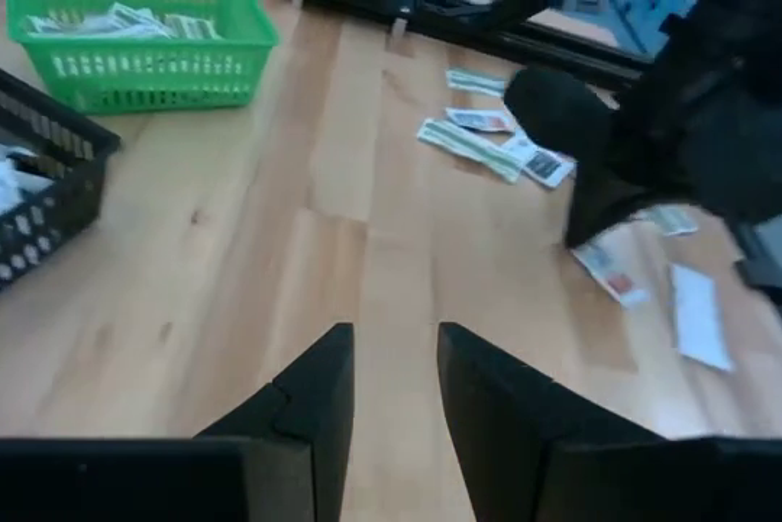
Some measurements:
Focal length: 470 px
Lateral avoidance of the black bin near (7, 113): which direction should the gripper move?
right
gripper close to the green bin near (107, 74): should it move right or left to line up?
left
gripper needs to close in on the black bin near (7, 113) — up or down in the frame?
up
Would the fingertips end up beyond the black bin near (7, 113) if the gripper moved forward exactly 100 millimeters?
No.
